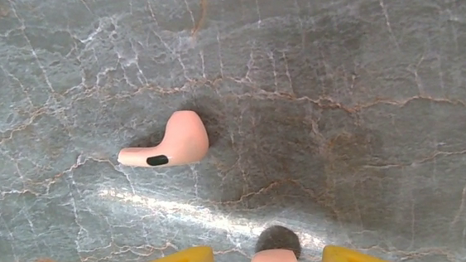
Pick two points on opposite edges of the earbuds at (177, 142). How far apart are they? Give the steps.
Real span ≈ 2.3 cm
Opposite edges: (143, 167), (203, 125)
Span in pixels = sqrt((203 - 143)^2 + (167 - 125)^2) = 73 px
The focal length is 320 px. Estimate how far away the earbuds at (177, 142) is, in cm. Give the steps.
Distance from the camera = focal length * real span / span in pixels = 320 * 2.3 / 73 = 10.1 cm
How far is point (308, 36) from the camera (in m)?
0.096
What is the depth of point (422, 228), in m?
0.105
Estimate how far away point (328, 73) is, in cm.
9.7
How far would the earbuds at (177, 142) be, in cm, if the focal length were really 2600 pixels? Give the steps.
Distance from the camera = focal length * real span / span in pixels = 2600 * 2.3 / 73 = 81.9 cm
